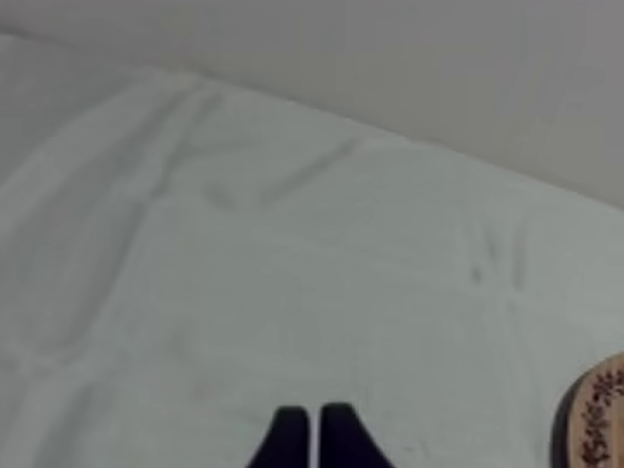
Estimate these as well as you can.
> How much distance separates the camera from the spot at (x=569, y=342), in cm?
45.8 cm
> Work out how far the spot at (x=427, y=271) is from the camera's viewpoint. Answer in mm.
491 mm
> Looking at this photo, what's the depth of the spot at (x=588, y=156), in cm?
65.5 cm
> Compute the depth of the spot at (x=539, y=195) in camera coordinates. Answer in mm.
646 mm
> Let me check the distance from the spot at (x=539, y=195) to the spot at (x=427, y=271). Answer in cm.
22.2 cm
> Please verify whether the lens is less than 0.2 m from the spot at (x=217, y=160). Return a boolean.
false
